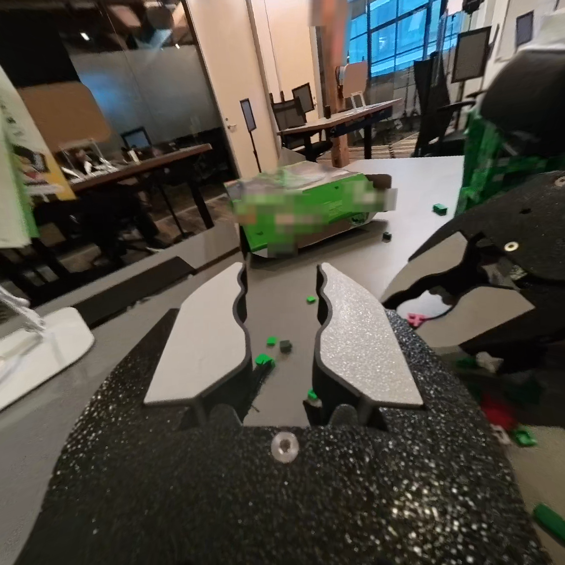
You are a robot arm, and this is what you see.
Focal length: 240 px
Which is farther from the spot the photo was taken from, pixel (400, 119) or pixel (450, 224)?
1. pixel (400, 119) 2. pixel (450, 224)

1. pixel (400, 119)

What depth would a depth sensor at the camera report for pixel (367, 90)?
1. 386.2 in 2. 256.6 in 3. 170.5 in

3. 170.5 in

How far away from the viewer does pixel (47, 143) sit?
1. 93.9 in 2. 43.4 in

2. 43.4 in

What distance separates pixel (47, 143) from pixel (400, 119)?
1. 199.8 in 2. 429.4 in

1. 199.8 in

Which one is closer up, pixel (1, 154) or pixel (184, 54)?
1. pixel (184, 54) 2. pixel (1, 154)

2. pixel (1, 154)

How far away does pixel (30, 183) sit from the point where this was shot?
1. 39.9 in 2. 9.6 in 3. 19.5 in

2. 9.6 in

